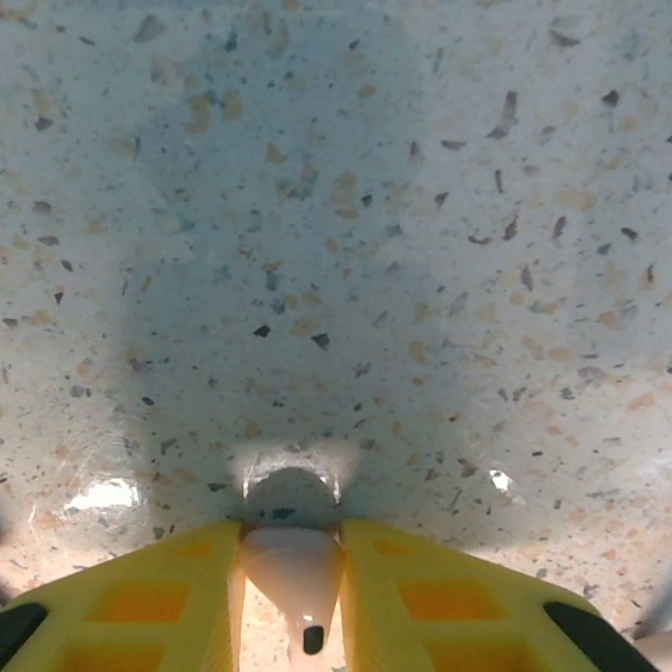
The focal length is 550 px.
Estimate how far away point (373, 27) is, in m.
0.064
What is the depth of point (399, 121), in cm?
6.8
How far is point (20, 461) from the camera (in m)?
0.088
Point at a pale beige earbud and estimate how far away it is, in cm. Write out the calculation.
Location: (294, 563)
Opposite edges: (275, 528), (328, 627)
Apparent span = √((328 - 275)² + (627 - 528)²) = 112 px
Physical span ≈ 1.8 cm
Distance from the camera = focal length · physical span / apparent span = 550 · 1.8 / 112 = 8.8 cm
